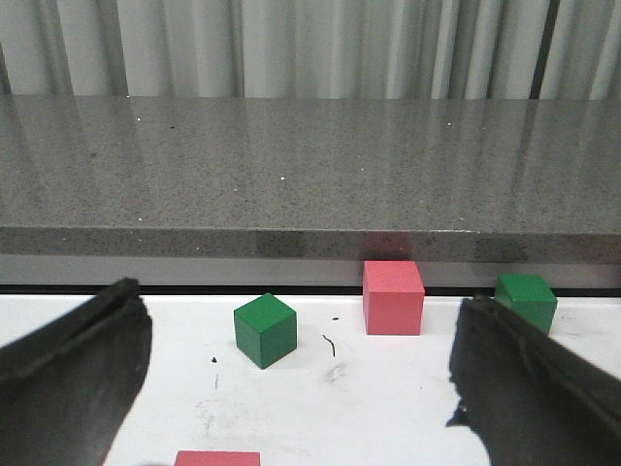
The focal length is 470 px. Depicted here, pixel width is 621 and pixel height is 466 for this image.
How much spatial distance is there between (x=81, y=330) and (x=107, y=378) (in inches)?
0.51

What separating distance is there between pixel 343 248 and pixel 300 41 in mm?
706

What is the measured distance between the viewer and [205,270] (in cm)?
59.2

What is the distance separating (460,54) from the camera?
3.677 ft

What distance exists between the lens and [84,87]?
113.5cm

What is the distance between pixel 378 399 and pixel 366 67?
86.2 cm

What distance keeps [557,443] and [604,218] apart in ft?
1.967

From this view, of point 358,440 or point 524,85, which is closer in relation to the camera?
point 358,440

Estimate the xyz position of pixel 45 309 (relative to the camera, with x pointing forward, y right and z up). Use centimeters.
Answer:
(57.7, -32.0, -11.7)

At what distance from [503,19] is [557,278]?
733mm

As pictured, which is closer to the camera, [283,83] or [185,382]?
[185,382]

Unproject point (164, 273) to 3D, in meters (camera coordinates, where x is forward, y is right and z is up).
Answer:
(0.594, -0.183, -0.077)

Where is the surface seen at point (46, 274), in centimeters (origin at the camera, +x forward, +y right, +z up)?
(59.9, -33.1, -7.8)

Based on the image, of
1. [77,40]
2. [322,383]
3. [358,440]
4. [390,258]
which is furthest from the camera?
[77,40]

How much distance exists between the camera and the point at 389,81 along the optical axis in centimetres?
112.2

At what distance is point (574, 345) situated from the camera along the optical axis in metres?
0.521

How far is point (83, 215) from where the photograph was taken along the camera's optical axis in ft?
1.922

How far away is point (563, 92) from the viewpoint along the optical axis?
3.745 ft

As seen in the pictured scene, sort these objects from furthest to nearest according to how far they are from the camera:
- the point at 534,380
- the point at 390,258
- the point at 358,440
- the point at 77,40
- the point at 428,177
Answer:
the point at 77,40
the point at 428,177
the point at 390,258
the point at 358,440
the point at 534,380

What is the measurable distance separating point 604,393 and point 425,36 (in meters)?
1.144

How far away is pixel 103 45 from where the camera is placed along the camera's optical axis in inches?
43.93

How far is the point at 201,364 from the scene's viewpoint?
49.6 centimetres

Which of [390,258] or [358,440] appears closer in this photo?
[358,440]
